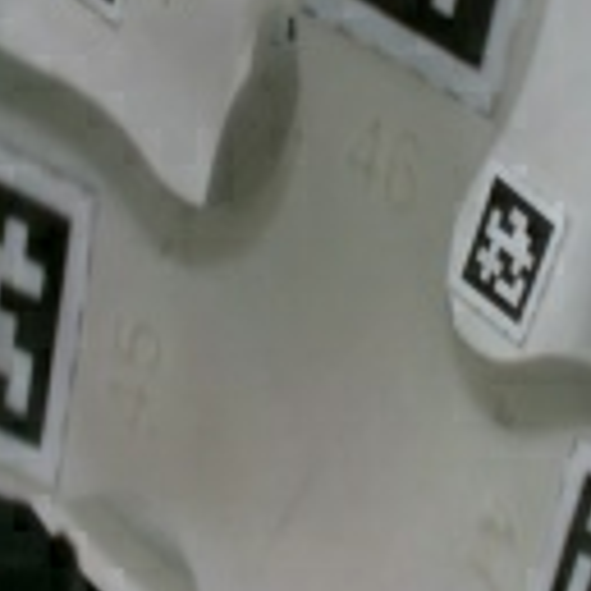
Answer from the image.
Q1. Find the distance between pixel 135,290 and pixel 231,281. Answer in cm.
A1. Just about 1.2 cm.

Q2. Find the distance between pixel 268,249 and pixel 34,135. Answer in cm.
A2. Just about 2.9 cm.

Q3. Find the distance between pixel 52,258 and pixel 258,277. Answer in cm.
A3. Just about 2.5 cm.

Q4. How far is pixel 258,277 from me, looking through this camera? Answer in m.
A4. Pixel 258,277 sits about 0.092 m away.

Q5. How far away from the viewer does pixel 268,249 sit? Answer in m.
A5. 0.091 m, roughly.

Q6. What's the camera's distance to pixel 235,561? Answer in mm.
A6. That's 101 mm.

